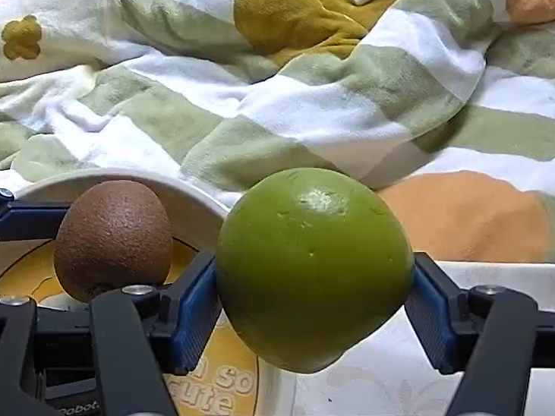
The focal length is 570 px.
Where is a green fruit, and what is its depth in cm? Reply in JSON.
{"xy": [311, 253], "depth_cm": 11.2}
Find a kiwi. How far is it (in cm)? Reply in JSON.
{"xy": [113, 237], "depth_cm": 21.5}
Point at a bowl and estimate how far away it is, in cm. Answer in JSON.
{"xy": [231, 384], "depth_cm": 22.0}
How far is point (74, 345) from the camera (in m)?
0.084
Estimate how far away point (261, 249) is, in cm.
11.5
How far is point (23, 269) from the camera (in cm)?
26.4
